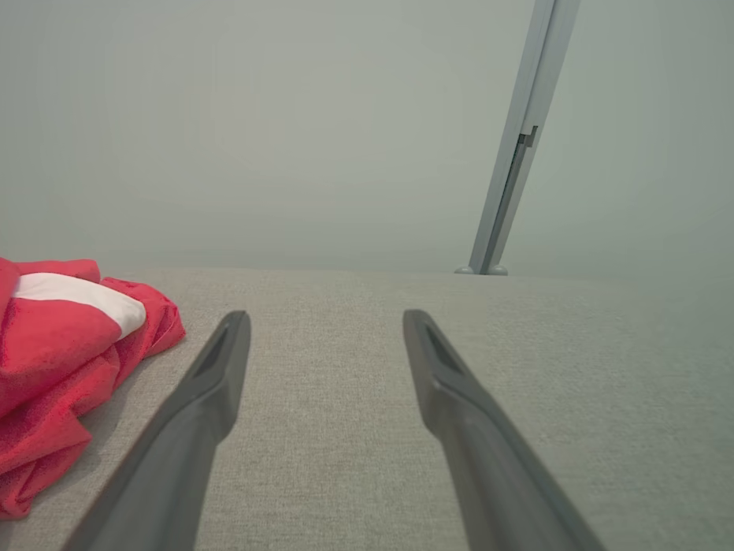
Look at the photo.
Looking at the surface at <277, 279> and the surface at <724, 24>, the one further back is the surface at <724, 24>.
Relative to the camera, the surface at <660, 298> sits at a depth of 45.7 centimeters.
The camera sees the surface at <709, 503> at a depth of 21.6 centimeters.
